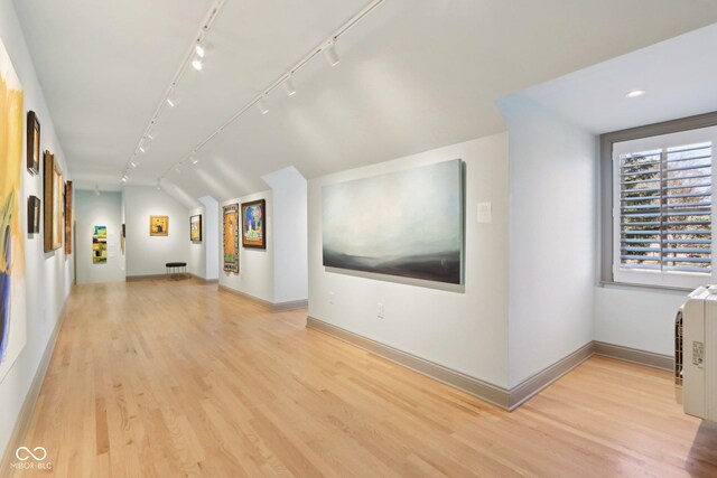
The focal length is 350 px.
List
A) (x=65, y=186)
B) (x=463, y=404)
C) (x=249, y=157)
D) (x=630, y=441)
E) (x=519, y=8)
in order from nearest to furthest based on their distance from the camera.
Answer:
(x=519, y=8), (x=630, y=441), (x=463, y=404), (x=249, y=157), (x=65, y=186)

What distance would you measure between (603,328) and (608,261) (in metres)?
0.74

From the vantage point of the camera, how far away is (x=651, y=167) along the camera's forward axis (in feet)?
11.8

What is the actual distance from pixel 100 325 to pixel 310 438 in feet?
16.0

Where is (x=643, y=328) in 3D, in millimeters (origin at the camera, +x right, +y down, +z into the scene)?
(2934, 922, 3633)

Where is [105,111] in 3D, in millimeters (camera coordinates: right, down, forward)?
(-3109, -1572, 4344)

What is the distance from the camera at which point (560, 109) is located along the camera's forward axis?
3.18 meters

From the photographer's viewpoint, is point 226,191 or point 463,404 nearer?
point 463,404

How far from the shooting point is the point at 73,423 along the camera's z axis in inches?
102

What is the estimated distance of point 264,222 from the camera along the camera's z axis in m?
6.60

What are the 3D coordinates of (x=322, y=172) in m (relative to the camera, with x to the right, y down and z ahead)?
(-0.49, -0.89, 4.77)

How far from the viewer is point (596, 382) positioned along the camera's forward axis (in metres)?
3.22

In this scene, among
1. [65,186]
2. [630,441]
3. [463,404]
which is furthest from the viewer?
[65,186]

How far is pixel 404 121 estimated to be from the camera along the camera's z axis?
3.16 metres

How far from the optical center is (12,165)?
192cm

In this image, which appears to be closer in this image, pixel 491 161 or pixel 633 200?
pixel 491 161

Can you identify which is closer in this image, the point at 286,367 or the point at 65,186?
the point at 286,367

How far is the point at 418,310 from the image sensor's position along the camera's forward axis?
3494mm

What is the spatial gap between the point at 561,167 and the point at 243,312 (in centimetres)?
531

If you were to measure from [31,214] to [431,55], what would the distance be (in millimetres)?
3304

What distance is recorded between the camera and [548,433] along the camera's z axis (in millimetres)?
2406

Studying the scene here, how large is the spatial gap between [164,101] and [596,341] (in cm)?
551

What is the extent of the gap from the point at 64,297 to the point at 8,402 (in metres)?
5.66
